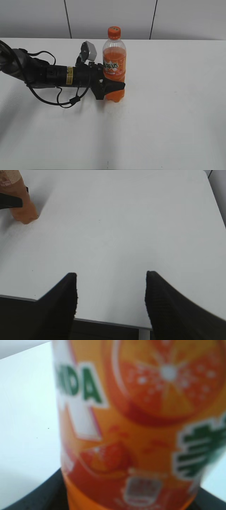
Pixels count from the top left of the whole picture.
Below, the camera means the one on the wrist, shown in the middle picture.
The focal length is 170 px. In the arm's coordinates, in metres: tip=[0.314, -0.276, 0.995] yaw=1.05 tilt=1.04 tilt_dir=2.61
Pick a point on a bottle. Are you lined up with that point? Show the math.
Bottle: at (25, 213)
Where the gripper would land if lowered vertically: (107, 338)
Offset right in the picture ≈ -0.206 m
Offset up in the picture ≈ 0.282 m
Picture right, in the arm's axes = (cos(yaw), sin(yaw)) = (cos(1.05), sin(1.05)) = (0.498, 0.867)
Picture up, in the arm's axes = (-sin(yaw), cos(yaw)) = (-0.867, 0.498)
Move = offset right × picture right + offset up × picture up = -0.206 × (0.498, 0.867) + 0.282 × (-0.867, 0.498) = (-0.347, -0.038) m
Target = tip + move = (0.314, -0.276) + (-0.347, -0.038) = (-0.033, -0.314) m
Distance to move = √((-0.347)² + (-0.038)²) = 0.349 m
Lined up (within 0.02 m)? 0.349 ≥ 0.02, so no
